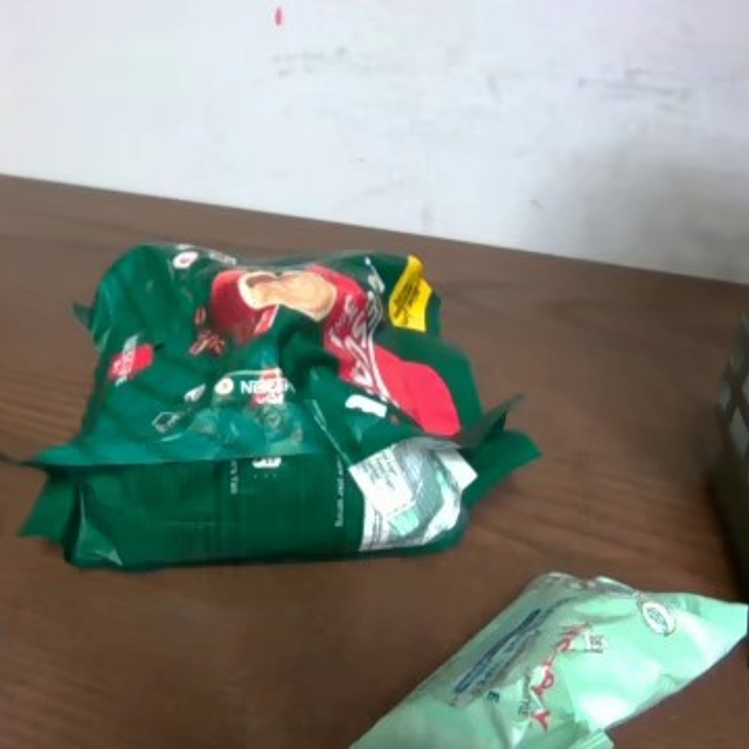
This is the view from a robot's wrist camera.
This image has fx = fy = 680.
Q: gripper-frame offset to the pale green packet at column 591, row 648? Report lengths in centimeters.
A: Right: 8.8 centimeters; down: 10.0 centimeters; forward: 8.4 centimeters.
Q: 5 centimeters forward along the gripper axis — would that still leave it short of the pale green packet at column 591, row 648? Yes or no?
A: Yes.
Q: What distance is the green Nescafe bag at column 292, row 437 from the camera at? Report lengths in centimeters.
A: 27.5 centimeters.
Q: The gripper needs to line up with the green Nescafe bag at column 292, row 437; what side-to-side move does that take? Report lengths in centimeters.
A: Left: 1.0 centimeters.
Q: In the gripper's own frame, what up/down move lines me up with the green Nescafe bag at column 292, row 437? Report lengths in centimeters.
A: Down: 7.2 centimeters.
